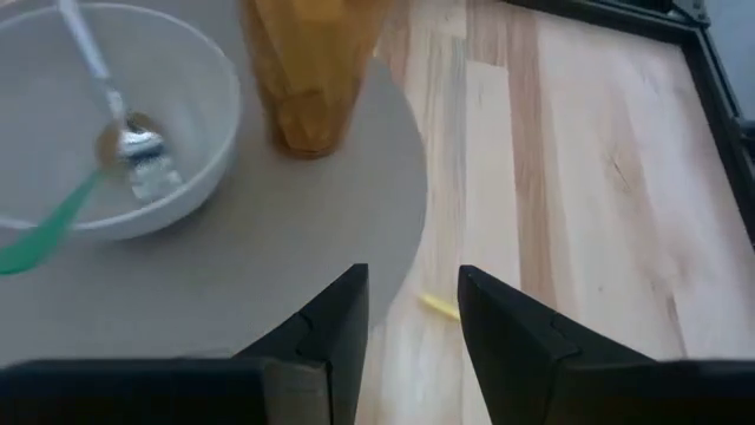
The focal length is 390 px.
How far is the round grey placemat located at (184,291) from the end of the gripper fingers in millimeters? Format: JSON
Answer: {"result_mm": 203}
